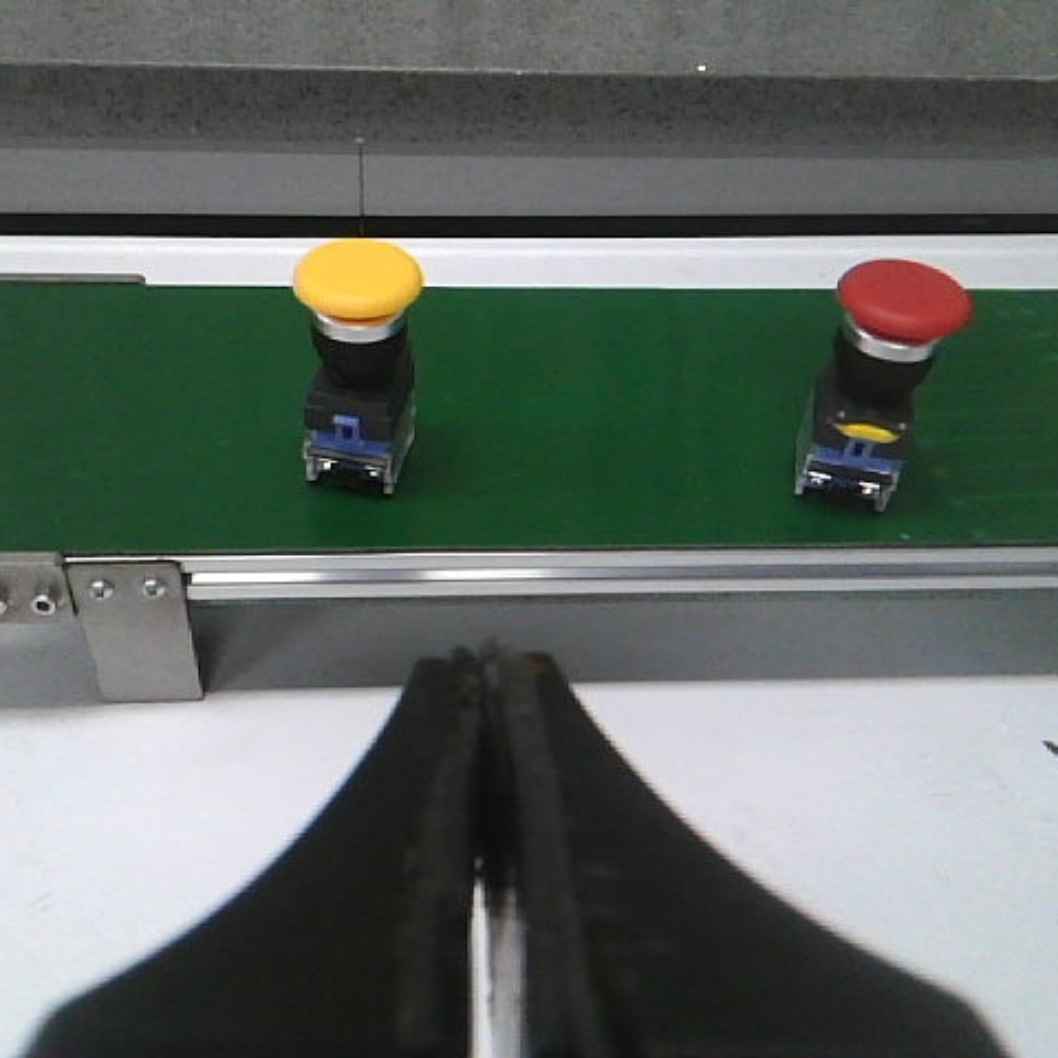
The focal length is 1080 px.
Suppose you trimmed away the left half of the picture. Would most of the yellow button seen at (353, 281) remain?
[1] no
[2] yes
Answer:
1
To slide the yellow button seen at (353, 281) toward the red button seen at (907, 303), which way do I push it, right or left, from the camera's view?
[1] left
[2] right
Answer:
2
